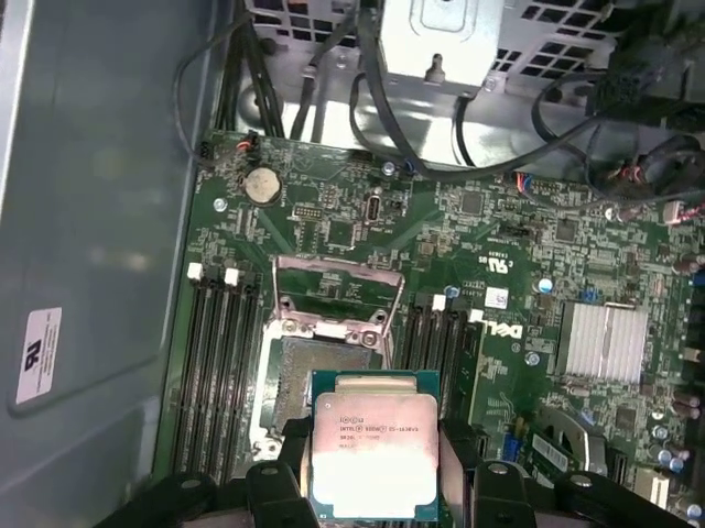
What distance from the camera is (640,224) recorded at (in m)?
0.26

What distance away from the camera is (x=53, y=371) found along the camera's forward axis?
15.4 centimetres

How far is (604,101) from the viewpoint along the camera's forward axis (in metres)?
0.20

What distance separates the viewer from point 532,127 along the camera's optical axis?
27.4 centimetres

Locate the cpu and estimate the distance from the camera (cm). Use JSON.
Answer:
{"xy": [373, 444], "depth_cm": 14.5}

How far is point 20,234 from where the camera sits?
120mm

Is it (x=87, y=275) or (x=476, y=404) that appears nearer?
(x=87, y=275)

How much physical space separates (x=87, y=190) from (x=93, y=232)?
18 mm

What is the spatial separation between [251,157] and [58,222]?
5.23 inches

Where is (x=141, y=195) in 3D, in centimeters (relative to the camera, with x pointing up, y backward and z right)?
(3.4, -19.8, -9.7)

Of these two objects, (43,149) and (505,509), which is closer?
(505,509)

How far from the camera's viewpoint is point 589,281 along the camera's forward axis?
0.26 meters

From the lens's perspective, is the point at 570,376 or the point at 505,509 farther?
the point at 570,376

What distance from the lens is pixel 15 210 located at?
11.5cm

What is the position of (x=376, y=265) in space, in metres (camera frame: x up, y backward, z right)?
(0.002, -0.258, 0.014)

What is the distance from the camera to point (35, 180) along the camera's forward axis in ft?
0.40

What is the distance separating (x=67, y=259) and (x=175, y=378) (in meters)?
0.12

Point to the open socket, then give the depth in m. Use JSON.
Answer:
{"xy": [317, 356], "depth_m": 0.253}

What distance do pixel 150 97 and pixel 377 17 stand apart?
0.11m

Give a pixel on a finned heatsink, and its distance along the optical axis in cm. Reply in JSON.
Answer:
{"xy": [604, 341], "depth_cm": 24.8}
